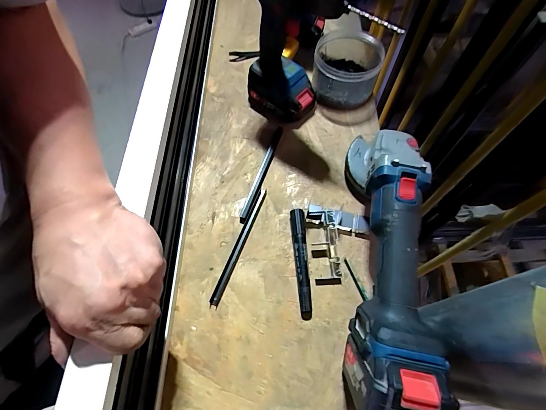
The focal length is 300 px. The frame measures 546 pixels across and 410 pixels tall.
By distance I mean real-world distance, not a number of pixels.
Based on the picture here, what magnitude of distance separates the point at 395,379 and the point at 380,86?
3.755 feet

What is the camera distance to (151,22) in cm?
218.6

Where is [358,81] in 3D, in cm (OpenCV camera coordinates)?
(13.9, -20.3, 49.7)

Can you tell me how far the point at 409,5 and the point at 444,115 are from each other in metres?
0.435

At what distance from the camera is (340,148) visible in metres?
0.502

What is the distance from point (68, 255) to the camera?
0.756 ft

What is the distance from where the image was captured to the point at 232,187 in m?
0.476

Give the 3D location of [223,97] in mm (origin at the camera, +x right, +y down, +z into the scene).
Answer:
(-93, -200, 563)

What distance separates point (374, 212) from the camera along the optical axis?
37.5cm

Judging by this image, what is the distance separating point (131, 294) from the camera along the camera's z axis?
0.242m

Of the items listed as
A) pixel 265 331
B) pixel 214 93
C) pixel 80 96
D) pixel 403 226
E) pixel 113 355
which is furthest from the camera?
pixel 214 93

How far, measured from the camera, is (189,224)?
0.443m

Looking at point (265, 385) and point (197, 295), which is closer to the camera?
point (265, 385)

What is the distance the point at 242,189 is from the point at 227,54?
0.318m

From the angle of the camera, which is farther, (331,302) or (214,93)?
(214,93)

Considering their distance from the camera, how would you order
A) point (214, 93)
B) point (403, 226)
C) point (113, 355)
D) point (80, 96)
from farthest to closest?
point (214, 93), point (403, 226), point (80, 96), point (113, 355)

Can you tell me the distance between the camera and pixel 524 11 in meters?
0.501

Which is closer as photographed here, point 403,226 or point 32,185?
point 32,185

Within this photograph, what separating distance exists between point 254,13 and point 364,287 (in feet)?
1.998

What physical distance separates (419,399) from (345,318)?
0.142 m

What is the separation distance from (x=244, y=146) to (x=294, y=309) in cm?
27.2

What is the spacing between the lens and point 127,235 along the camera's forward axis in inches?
10.20

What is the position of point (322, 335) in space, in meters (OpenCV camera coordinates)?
(0.062, 0.163, 0.378)
